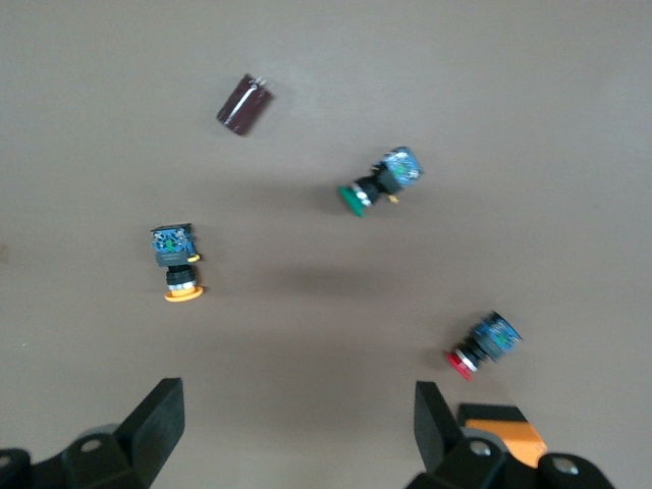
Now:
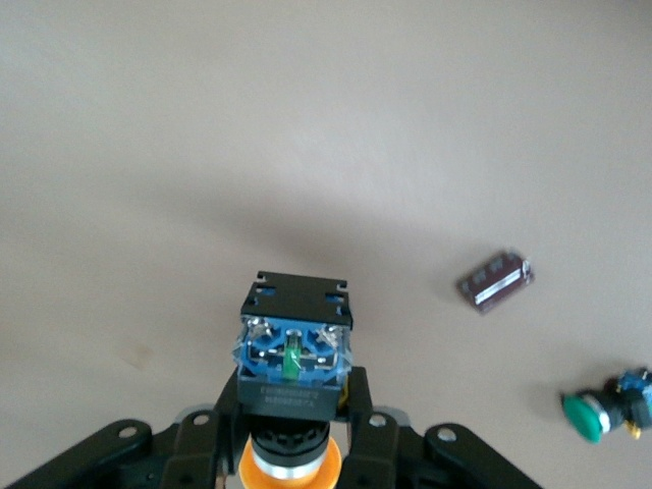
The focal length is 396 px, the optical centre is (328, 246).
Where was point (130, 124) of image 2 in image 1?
out of view
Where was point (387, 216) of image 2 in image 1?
[145, 76]
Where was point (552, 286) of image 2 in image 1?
[300, 98]
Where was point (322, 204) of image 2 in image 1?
[90, 80]
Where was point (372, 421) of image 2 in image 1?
on the gripper
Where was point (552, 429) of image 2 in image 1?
[343, 220]
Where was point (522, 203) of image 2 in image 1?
[249, 31]
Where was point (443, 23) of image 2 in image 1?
out of view
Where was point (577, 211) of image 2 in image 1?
[297, 25]
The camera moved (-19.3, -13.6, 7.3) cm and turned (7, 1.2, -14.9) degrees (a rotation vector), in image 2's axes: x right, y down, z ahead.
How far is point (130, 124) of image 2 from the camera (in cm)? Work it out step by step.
Match in image 1: out of view, so can't triangulate
Depth ≈ 32.2 cm
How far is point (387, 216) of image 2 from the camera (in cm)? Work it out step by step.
Match in image 1: (145, 76)
Lens distortion: small
Without the rotation = (145, 76) rotated by (-7, -1.2, 14.9) degrees = (186, 89)
Disparity in x = 186 − 387 = -201 px
Pixels from centre = 186 − 328 = -142 px
Depth = (focal length × move right − pixels from centre × move ahead) / disparity = (396 × (-19.3) − (-142) × 7.3) / (-201) = (-7642.8 − (-1036.6)) / (-201) = -6606.2 / (-201) = 32.9 cm
